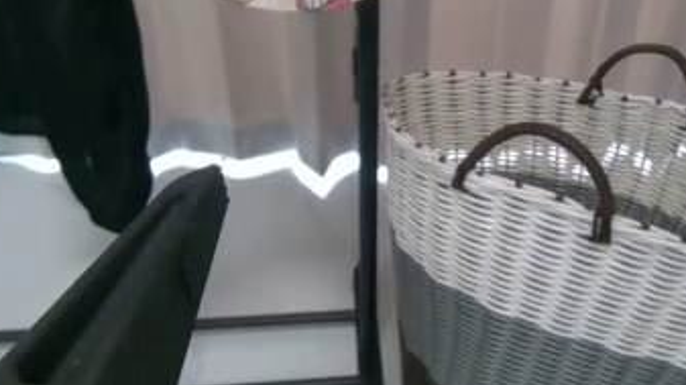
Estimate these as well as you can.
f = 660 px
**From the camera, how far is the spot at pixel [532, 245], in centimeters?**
58.7cm from the camera.

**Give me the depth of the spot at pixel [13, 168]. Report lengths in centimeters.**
148.0cm from the camera.

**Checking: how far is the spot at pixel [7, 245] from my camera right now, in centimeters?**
Close to 127.4cm.

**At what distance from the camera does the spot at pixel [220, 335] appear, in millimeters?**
The spot at pixel [220, 335] sits about 1085mm away.

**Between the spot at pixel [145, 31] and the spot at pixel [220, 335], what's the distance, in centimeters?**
Around 66.8cm, point to point.

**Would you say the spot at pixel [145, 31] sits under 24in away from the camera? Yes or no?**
no

